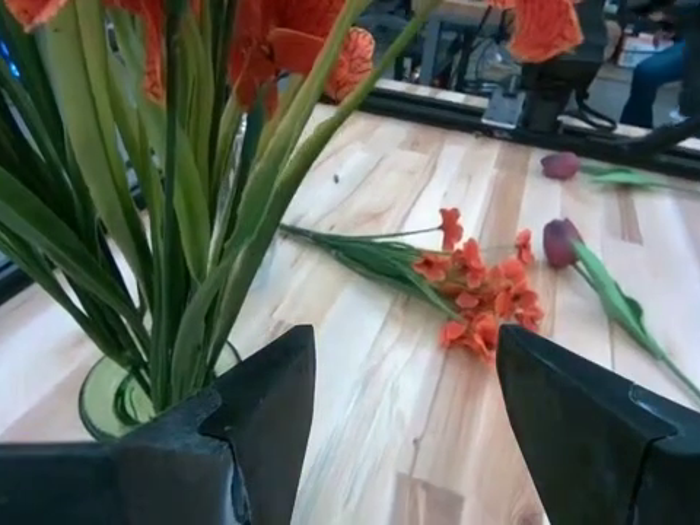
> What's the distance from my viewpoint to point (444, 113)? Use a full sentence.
Along the camera's viewing axis, point (444, 113) is 73.1 centimetres out.
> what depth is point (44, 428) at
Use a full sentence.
Seen from the camera, point (44, 428) lies at a depth of 28.4 centimetres.
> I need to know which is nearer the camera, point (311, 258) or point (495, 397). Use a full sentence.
Point (311, 258) and point (495, 397) differ in depth, and the closer of them is point (495, 397).
